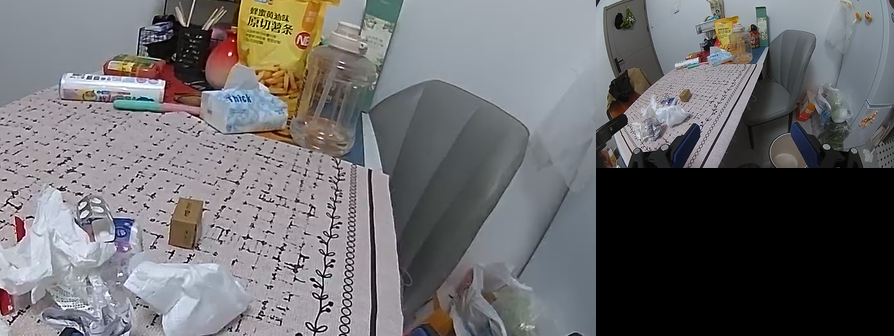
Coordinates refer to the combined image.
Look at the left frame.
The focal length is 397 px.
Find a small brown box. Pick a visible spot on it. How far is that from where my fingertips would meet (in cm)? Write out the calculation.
Where the fingertips would meet: pixel (245, 322), depth ≈ 13.1 cm
Small brown box: pixel (186, 224), depth ≈ 38.0 cm
Forward = object depth − fingertip depth = 38.0 − 13.1 = 24.9 cm
Right of the fingertips ≈ -5.7 cm
Down from the fingertips ≈ -3.0 cm
Straight-line distance = √(forward² + right² + down²) = √(24.9² + (-5.7)² + (-3.0)²) = 25.7 cm
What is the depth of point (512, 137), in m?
0.691
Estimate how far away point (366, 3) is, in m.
0.865
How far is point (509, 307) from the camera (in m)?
0.927
